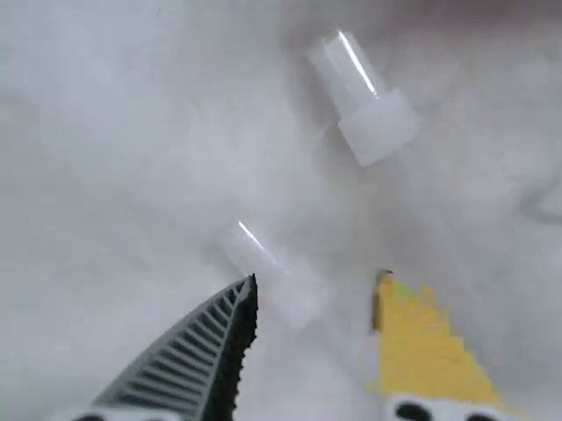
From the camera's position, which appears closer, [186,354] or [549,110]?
[186,354]

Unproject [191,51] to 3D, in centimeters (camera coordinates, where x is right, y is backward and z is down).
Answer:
(-3.0, -13.5, -5.4)

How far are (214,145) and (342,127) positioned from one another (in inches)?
1.80

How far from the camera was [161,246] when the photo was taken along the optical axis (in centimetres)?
14.7

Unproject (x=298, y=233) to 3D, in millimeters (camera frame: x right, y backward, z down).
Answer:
(6, -148, 8)

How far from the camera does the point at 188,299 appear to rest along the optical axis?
151 millimetres

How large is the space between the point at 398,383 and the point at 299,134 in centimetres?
8.9

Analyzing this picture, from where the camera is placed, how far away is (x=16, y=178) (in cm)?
14.0

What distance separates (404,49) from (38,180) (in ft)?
0.446

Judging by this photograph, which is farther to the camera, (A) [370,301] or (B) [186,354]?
(A) [370,301]

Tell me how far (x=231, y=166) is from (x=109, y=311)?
72 mm

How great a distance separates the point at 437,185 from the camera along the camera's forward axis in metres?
0.146

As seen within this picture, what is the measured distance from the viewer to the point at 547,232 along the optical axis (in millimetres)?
151

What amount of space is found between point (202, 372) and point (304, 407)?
90 mm

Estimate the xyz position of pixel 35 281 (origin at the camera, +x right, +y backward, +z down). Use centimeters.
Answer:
(-9.1, -14.7, 2.6)

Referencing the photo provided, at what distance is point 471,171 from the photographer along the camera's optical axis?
0.146 m

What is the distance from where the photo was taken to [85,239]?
5.72 inches

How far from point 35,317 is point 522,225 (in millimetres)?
187

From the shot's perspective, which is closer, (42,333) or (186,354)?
(186,354)

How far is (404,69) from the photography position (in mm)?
139

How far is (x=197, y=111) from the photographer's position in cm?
13.9
